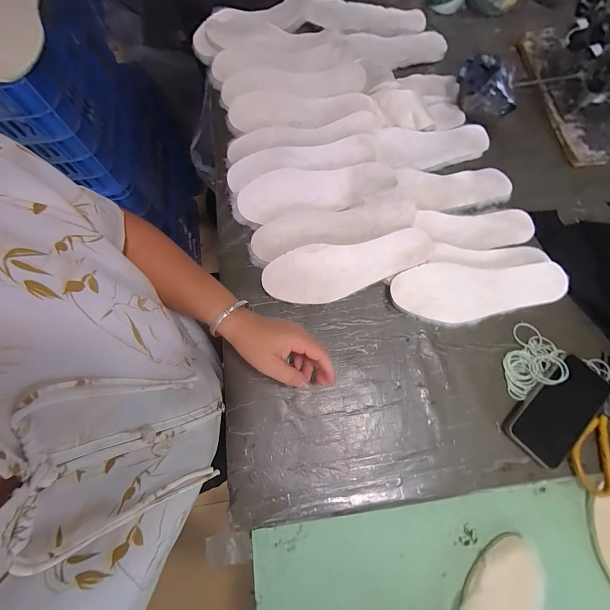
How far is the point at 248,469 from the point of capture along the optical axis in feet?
1.278

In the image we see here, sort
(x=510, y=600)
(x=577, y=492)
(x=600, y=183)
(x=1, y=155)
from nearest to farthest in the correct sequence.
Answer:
(x=1, y=155) → (x=510, y=600) → (x=577, y=492) → (x=600, y=183)

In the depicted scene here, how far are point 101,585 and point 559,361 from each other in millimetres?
570

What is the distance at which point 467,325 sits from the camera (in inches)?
18.12

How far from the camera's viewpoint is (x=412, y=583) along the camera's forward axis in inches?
15.64

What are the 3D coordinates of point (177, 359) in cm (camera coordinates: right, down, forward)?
(-13.0, 5.5, 29.8)

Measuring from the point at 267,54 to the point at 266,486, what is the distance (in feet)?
2.415

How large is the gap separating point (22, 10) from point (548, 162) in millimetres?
1042

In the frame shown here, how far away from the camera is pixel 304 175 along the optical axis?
492mm

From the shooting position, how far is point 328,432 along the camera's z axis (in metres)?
0.409

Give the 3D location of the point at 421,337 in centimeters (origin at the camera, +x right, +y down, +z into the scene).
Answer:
(18.1, 5.0, 45.3)

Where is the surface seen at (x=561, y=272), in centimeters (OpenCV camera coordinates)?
(39.6, -5.0, 45.0)

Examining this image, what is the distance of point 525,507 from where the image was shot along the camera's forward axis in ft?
1.393

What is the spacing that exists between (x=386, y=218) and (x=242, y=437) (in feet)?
1.308

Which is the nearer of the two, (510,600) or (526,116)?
(510,600)

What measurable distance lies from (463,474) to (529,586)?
14.9 cm

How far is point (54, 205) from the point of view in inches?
8.36

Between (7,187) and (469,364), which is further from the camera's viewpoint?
(469,364)

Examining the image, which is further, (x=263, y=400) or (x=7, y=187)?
(x=263, y=400)

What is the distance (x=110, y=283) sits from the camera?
24.3 centimetres

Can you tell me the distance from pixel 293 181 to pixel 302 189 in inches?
0.77

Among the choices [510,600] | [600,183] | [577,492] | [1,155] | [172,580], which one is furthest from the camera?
[172,580]

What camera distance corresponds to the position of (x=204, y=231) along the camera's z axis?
4.490 ft
